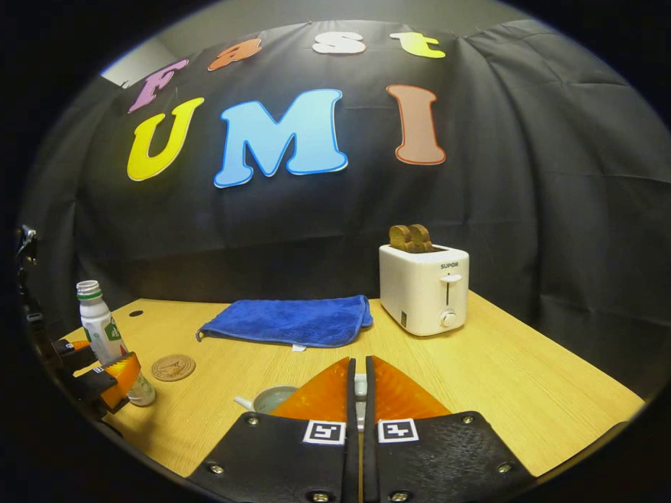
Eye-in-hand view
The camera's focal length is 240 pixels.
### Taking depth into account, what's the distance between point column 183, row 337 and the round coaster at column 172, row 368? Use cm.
~14.8 cm

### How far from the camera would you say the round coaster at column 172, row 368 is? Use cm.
~27.2 cm

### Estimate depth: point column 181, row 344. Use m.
~0.375 m

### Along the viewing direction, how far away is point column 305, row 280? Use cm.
~63.2 cm

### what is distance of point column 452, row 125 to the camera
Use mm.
~571 mm

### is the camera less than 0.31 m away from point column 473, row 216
no

